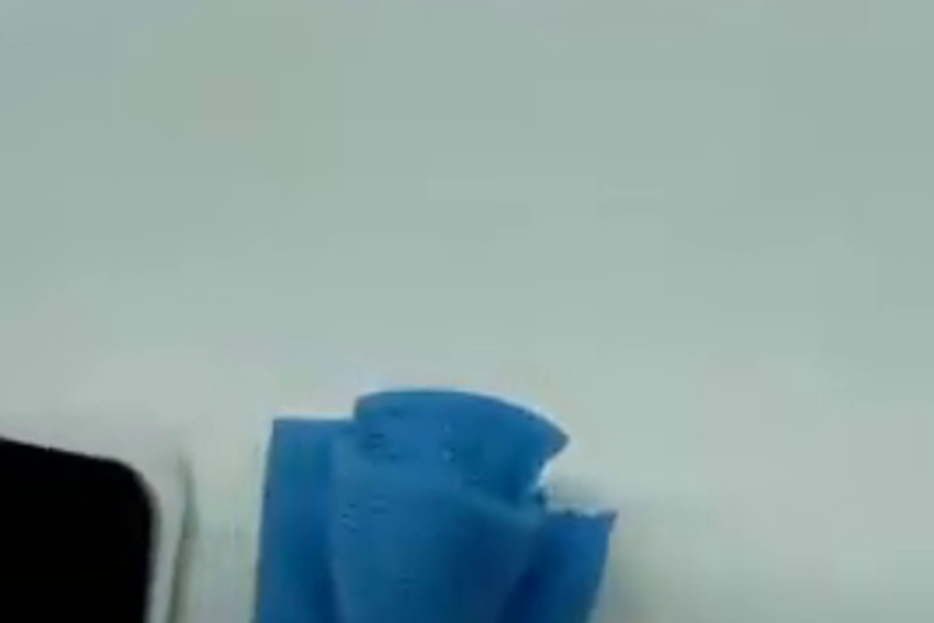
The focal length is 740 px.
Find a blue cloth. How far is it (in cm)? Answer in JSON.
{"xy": [418, 558], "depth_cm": 10.3}
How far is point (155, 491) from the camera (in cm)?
17.9
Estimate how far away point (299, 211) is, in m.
0.195
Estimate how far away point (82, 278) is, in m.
0.212
